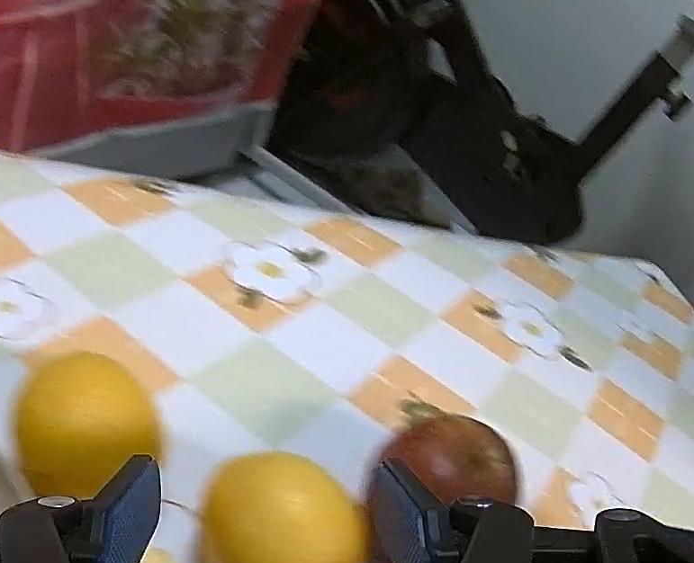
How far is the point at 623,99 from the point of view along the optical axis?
1.07 metres

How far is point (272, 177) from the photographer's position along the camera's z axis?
1429 mm

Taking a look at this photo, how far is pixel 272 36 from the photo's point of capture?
1.20 m

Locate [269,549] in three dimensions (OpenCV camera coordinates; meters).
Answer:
(-0.023, 0.086, 0.202)

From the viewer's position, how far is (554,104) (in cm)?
141.0

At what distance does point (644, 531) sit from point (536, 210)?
1.20m

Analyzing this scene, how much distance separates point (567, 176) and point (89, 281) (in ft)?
3.35

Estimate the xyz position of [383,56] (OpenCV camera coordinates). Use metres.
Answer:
(0.078, -0.442, 1.275)

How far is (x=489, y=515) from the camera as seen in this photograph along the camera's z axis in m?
0.10

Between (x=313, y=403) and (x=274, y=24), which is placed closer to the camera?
(x=313, y=403)

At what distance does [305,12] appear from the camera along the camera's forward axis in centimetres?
123.0

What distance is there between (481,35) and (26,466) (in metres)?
1.46

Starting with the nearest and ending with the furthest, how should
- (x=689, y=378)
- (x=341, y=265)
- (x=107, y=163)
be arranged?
(x=341, y=265), (x=689, y=378), (x=107, y=163)

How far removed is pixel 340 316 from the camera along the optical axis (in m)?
0.39

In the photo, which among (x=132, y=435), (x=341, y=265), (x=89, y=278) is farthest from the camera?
(x=341, y=265)

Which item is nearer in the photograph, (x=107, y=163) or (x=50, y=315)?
(x=50, y=315)

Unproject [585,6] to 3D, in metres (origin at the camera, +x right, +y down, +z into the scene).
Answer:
(0.524, -0.587, 1.300)

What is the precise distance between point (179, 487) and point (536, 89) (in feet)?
4.47

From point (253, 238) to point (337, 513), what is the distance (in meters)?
0.23

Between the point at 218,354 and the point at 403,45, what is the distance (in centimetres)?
105.4

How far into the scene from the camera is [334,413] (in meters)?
0.32

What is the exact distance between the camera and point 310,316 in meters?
0.38

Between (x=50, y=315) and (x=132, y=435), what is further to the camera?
(x=50, y=315)
